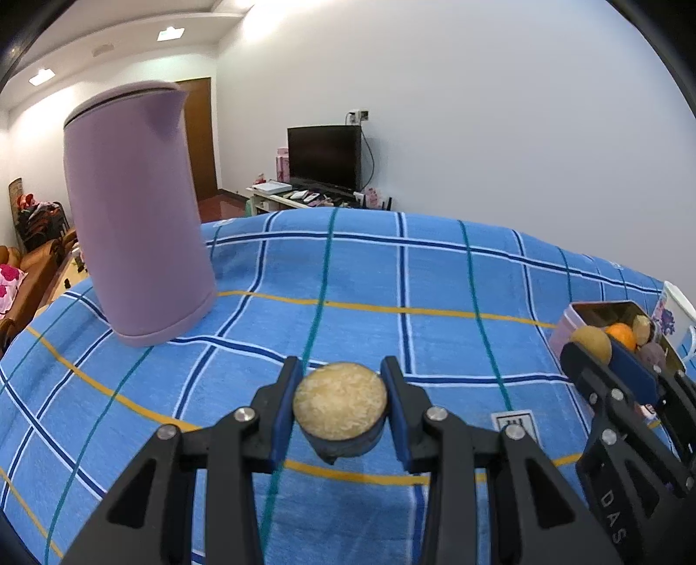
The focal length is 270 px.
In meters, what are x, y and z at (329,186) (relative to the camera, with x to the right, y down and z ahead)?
(-0.076, -0.783, 1.768)

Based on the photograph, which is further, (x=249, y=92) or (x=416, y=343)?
(x=249, y=92)

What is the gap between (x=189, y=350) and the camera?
19.8 centimetres

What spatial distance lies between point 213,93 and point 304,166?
297.7 centimetres

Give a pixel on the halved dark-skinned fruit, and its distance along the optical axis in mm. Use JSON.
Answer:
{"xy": [339, 402], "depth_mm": 93}

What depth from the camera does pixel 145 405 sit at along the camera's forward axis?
14.7 centimetres

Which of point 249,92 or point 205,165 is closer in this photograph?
point 249,92

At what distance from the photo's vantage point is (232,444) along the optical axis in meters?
0.062

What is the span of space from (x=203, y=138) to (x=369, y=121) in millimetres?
3262

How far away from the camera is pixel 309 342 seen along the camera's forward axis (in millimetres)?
216

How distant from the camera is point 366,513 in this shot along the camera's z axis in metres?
0.107

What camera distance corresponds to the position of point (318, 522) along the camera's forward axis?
4.01 inches

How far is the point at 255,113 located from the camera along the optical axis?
2341mm

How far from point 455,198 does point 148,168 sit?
143.6 centimetres

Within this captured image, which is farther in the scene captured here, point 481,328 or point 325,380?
point 481,328

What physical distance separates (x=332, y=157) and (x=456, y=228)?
1.625 metres

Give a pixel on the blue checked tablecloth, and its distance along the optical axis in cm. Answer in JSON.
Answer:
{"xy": [435, 270], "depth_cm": 27.0}

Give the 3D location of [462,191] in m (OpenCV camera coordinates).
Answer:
(0.644, -0.560, 1.229)

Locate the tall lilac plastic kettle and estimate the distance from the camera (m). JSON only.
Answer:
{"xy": [135, 217], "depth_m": 0.156}

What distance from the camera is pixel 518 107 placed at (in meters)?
0.784
